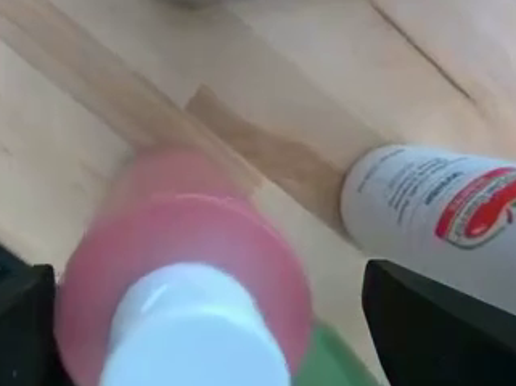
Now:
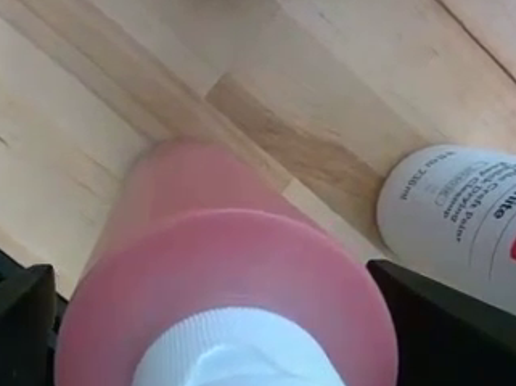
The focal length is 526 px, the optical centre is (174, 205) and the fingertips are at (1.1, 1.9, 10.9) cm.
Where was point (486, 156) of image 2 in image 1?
[427, 153]
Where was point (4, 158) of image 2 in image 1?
[8, 166]
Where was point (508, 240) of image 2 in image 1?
[434, 221]
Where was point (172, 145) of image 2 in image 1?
[155, 150]
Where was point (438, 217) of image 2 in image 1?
[384, 206]
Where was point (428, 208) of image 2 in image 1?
[378, 199]
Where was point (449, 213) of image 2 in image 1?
[392, 202]
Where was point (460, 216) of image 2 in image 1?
[400, 204]
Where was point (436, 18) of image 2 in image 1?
[386, 34]
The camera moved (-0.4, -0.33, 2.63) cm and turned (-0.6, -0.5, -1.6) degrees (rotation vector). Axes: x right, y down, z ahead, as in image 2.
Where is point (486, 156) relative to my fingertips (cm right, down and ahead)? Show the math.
In image 1: (427, 153)
Lens distortion: small
With the camera's turn undone = (427, 153) rotated by (0.6, 0.5, 1.6) degrees = (434, 154)
Shift in x = 434 − 486 = -52 px
Pixels from centre = 434 − 174 = 260 px
Depth = (focal length × move right − pixels from centre × move ahead) / shift = (526 × (-0.4) − 260 × 2.63) / (-52) = (-210.4 − 683.8) / (-52) = -894.2 / (-52) = 17.2 cm
Right of the camera = (x − centre x) × depth / focal length = (486 − 174) × 17.2 / 526 = 10.2 cm
Down from the camera = (y − centre y) × depth / focal length = (156 − 205) × 17.2 / 526 = -1.6 cm
From the fingertips = (right, down, depth) − fingertips = (10.2, -1.6, 17.2) − (1.1, 1.9, 10.9) = (9.1, -3.5, 6.3) cm
Between the fingers? no
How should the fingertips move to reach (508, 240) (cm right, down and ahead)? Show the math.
In image 1: (434, 221)
Lens distortion: small
With the camera's turn undone = (434, 221) rotated by (0.6, 0.5, 1.6) degrees = (439, 223)
Shift in x = 439 − 508 = -69 px
Pixels from centre = 439 − 174 = 265 px
Depth = (focal length × move right − pixels from centre × move ahead) / shift = (526 × (-0.4) − 265 × 2.63) / (-69) = (-210.4 − 696.95) / (-69) = -907.35 / (-69) = 13.2 cm
Right of the camera = (x − centre x) × depth / focal length = (508 − 174) × 13.2 / 526 = 8.4 cm
Down from the camera = (y − centre y) × depth / focal length = (240 − 205) × 13.2 / 526 = 0.9 cm
From the fingertips = (right, down, depth) − fingertips = (8.4, 0.9, 13.2) − (1.1, 1.9, 10.9) = (7.3, -1.0, 2.3) cm
Between the fingers? no
